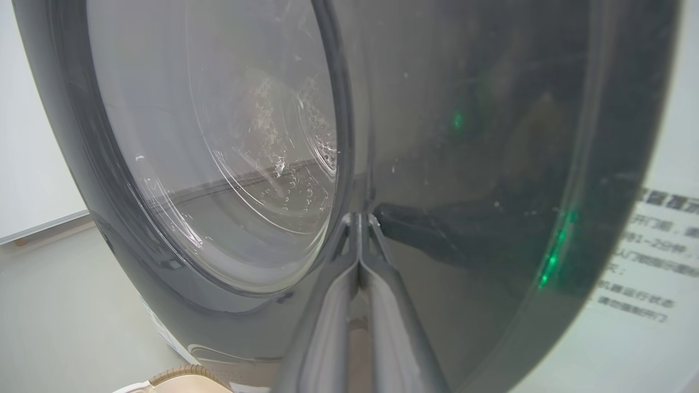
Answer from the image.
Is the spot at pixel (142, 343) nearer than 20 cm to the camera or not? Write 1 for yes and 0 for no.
0
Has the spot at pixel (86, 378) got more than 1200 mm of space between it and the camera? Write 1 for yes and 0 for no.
0
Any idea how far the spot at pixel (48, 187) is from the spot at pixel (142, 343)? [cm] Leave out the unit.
62.8
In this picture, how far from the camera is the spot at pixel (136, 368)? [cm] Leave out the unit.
50.5
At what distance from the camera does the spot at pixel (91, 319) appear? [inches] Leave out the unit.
23.9
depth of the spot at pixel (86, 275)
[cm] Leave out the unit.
75.1
